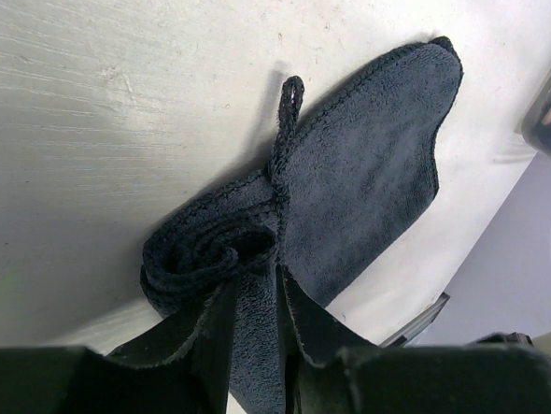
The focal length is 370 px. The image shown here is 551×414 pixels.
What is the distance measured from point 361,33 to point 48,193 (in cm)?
12.1

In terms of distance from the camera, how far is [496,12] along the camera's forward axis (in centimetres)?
20.9

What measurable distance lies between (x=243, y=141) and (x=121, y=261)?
58mm

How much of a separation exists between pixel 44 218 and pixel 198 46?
0.201 feet

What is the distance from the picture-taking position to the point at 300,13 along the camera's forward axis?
0.115m

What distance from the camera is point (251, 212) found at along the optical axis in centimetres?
14.2

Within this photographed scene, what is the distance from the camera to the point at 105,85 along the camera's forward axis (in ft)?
0.289

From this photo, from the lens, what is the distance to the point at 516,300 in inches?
26.25

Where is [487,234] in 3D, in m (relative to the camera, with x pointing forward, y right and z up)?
(0.686, 0.403, -0.052)

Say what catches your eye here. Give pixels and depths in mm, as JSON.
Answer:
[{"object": "small roll", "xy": [205, 256], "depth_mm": 133}]

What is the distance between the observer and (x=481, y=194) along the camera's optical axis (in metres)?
0.451

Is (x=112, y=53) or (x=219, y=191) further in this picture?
(x=219, y=191)

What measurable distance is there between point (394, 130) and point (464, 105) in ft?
0.344

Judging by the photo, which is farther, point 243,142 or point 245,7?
point 243,142

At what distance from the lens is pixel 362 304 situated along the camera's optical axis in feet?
1.147

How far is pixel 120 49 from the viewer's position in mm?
86

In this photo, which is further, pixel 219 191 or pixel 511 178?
pixel 511 178

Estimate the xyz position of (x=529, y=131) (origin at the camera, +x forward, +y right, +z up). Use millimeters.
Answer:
(399, 283, 84)
